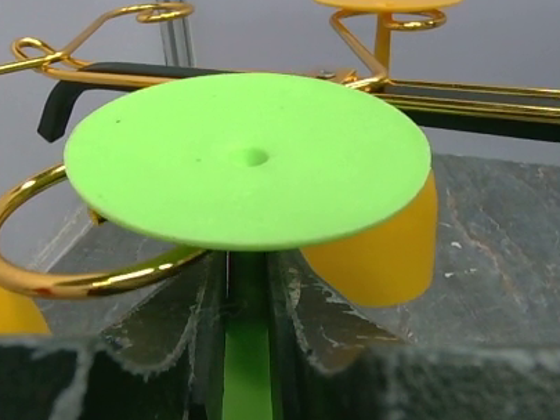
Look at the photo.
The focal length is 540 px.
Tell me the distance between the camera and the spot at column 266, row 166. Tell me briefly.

0.106 m.

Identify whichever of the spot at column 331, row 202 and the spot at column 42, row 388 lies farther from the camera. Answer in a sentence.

The spot at column 331, row 202 is more distant.

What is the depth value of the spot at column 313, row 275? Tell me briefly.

Around 0.108 m.

